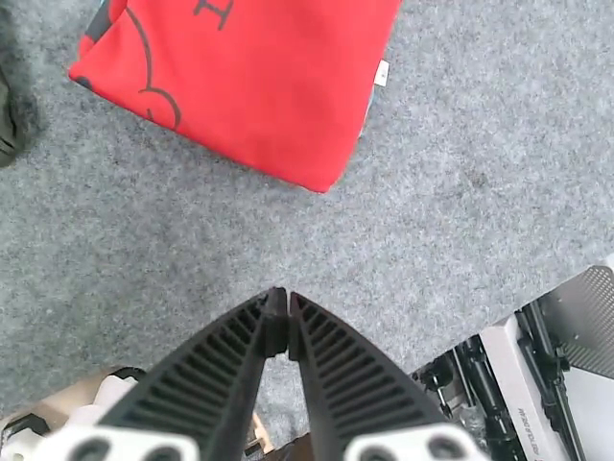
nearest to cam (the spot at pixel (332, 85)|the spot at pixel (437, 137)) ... spot at pixel (332, 85)
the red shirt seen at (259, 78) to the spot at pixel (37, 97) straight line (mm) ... 116
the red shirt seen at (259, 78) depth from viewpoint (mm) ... 229
